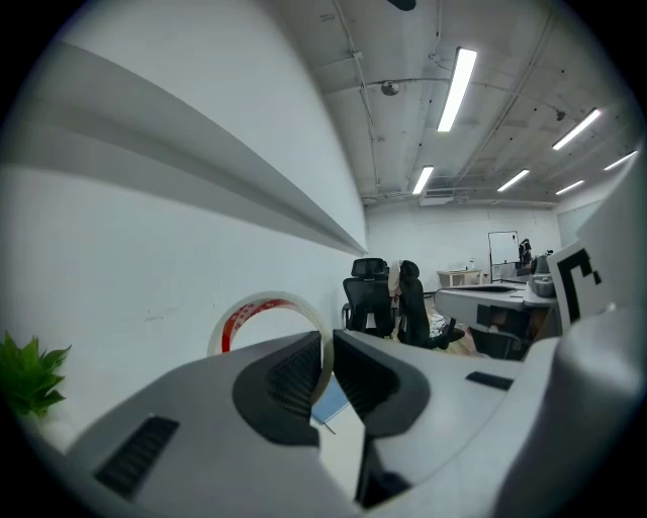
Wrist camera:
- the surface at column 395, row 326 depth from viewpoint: 1.58 m.
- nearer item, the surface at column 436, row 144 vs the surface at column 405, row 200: The surface at column 436, row 144.
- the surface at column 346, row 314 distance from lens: 1.79 m.
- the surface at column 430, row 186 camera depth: 3.71 m.
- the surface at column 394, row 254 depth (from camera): 4.64 m.
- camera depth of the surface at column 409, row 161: 2.70 m.
